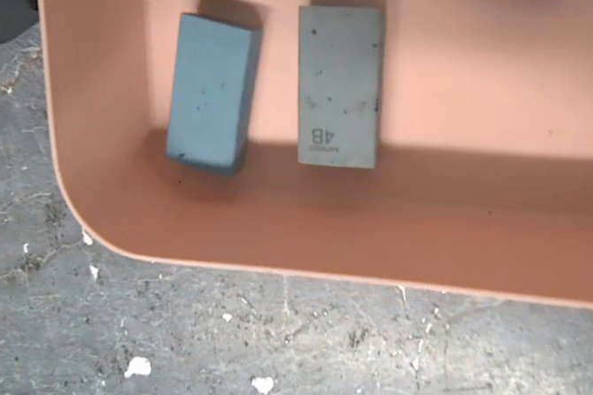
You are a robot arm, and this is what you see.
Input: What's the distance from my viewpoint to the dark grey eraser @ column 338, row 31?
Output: 6.9 inches from the camera.
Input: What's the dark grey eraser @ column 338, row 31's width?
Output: 1.0 inches or so.
